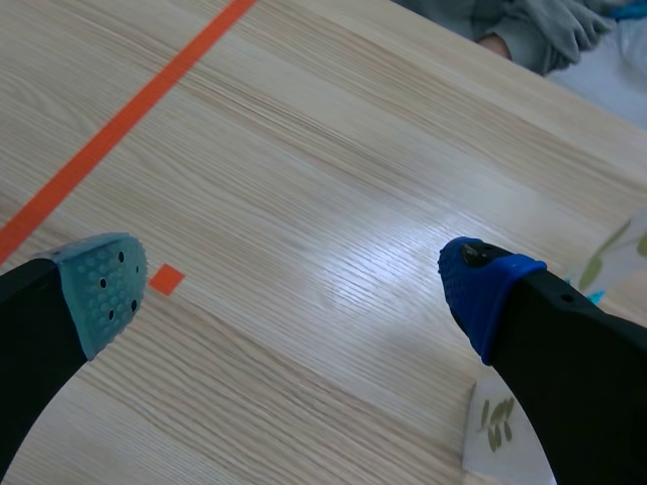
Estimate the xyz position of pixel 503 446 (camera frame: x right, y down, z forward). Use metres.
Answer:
(0.107, 0.126, 0.241)

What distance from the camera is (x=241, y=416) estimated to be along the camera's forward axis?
271 mm

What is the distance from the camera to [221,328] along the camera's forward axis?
29.1 centimetres

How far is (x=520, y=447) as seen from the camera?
0.226 m

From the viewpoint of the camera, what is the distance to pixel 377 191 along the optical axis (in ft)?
1.170

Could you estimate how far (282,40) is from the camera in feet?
1.331

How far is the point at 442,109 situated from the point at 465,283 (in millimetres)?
344

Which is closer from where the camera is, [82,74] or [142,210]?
[142,210]

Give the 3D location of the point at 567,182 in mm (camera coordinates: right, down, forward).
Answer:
(242, -60, 397)

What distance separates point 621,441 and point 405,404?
246mm

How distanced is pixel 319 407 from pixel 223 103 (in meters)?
0.276

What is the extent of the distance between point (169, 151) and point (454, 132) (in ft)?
0.892

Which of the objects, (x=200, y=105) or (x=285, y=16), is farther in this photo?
(x=285, y=16)

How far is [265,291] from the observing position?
307 millimetres

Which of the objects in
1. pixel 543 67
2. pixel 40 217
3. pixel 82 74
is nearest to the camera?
pixel 40 217

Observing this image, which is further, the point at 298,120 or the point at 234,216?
the point at 298,120

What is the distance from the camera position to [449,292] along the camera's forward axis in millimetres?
114

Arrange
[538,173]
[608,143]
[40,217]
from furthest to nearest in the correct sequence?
[608,143]
[538,173]
[40,217]

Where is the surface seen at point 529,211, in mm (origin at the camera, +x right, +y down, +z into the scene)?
(191, -28, 376)

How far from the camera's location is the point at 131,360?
27.4 centimetres

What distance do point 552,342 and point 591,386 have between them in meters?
0.011

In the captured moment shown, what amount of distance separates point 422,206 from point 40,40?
0.381 metres

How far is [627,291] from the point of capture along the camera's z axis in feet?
1.179
